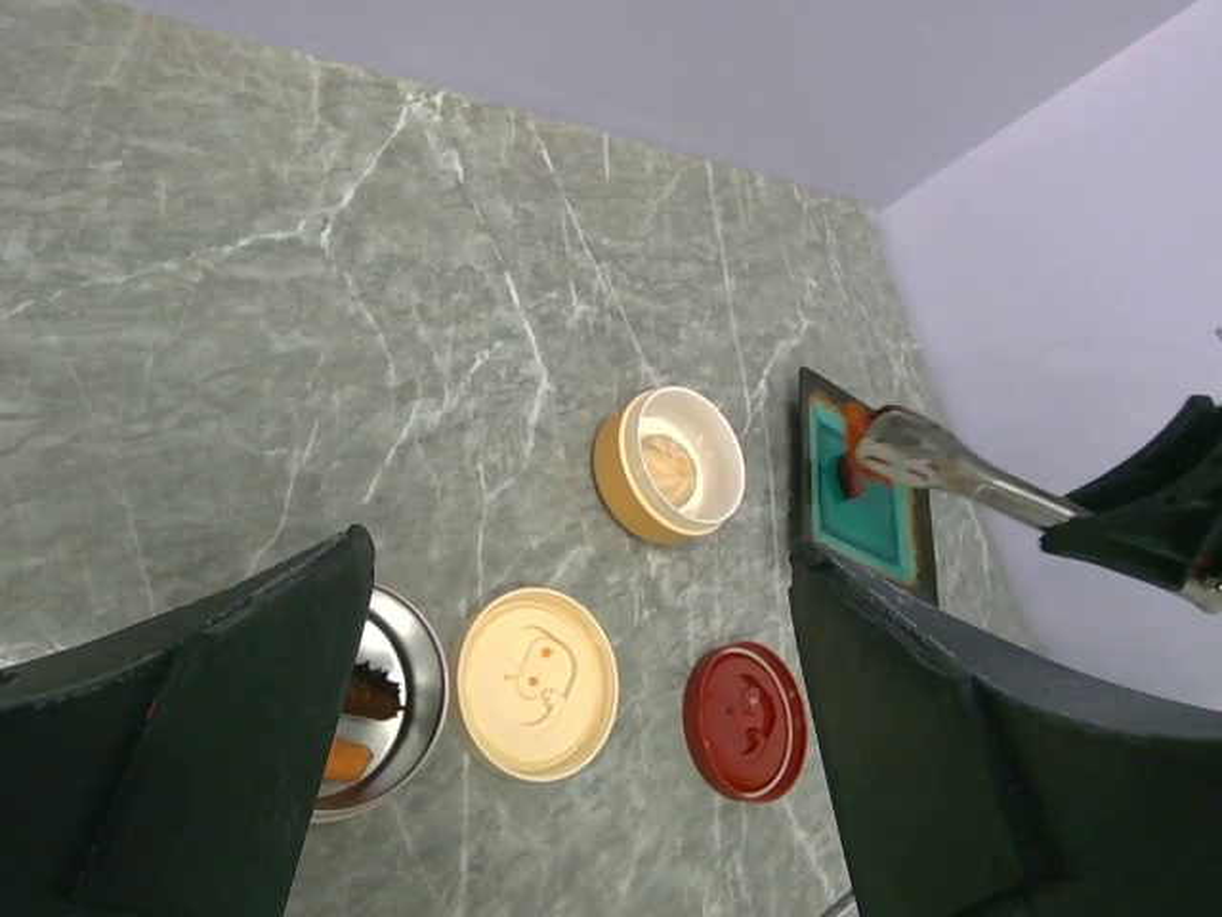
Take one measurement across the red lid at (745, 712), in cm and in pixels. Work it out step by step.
Actual size ≈ 11.3 cm
Edges: (745, 642), (745, 799)
Apparent size = 799 - 642 = 157 px
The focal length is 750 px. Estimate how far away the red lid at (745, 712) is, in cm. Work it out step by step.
Distance from the camera = focal length * actual size / apparent size = 750 * 11.3 / 157 = 54.0 cm
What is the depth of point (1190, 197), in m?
0.805
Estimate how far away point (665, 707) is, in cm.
53.8
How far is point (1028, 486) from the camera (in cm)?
48.8
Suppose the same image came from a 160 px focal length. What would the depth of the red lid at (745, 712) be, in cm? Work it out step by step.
Distance from the camera = focal length * actual size / apparent size = 160 * 11.3 / 157 = 11.5 cm
